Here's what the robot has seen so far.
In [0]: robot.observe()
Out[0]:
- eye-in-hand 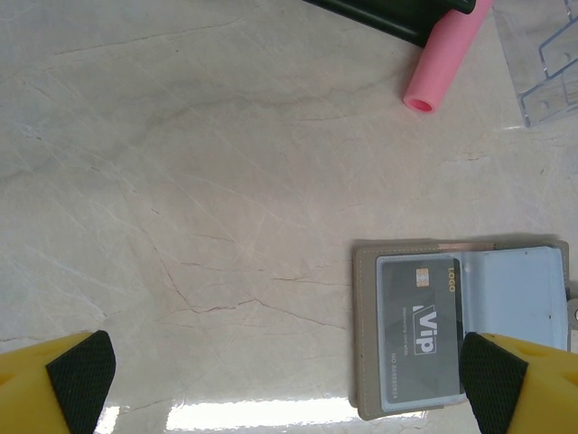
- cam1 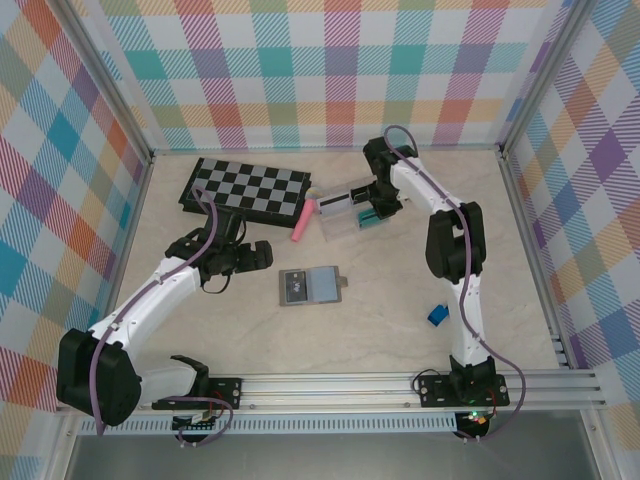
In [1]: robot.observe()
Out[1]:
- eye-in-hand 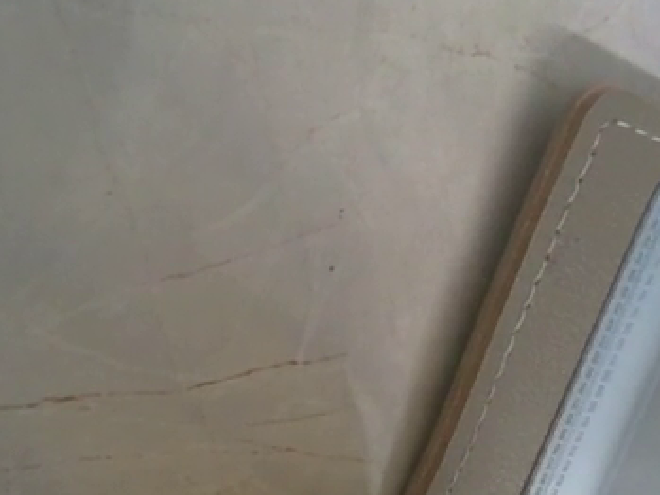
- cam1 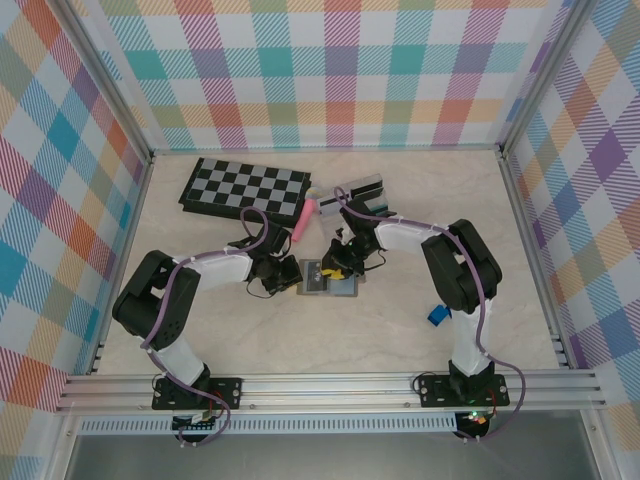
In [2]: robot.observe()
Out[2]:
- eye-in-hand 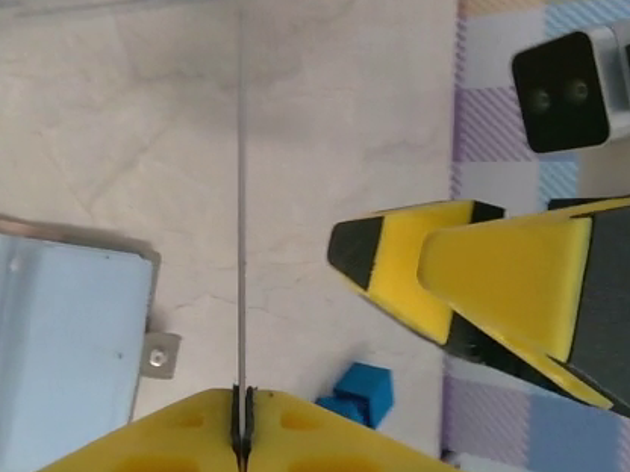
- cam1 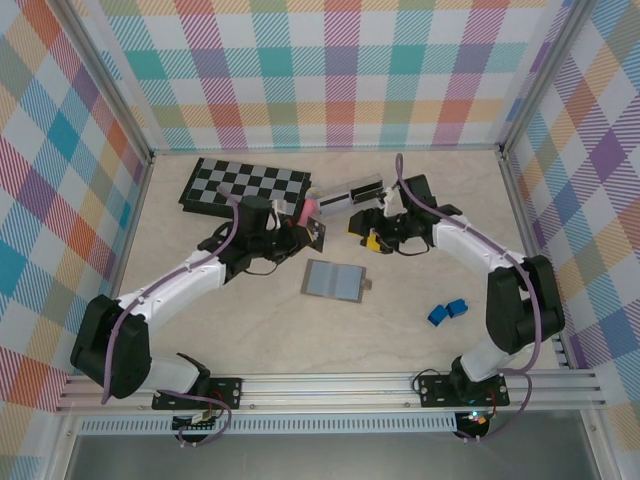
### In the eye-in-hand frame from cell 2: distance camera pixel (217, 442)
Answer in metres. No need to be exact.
0.07

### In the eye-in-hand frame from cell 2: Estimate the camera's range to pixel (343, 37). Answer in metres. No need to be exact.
0.45

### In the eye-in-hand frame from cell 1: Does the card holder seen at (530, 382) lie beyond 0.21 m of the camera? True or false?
false

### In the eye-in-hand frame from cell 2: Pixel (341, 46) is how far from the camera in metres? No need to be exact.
0.45

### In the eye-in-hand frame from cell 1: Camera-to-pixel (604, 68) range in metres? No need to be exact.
0.08

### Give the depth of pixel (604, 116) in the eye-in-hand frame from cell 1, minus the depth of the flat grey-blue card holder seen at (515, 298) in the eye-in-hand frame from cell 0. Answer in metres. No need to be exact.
-0.14

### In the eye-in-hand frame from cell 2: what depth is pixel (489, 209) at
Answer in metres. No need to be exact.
0.25

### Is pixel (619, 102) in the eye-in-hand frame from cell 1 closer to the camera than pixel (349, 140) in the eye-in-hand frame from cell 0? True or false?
true

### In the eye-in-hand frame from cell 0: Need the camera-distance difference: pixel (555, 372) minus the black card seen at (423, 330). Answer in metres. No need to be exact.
-0.15

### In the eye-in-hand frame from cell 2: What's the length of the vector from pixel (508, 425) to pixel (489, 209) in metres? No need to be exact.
0.55

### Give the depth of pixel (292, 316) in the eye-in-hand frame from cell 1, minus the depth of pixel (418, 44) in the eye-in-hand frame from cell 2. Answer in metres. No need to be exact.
-0.50

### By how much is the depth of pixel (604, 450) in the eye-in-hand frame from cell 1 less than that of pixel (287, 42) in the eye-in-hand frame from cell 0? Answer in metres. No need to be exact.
0.13

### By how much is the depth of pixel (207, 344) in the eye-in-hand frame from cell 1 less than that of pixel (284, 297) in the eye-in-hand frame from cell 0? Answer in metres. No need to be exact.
0.14

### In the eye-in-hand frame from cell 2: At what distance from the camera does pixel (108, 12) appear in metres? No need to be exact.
0.26

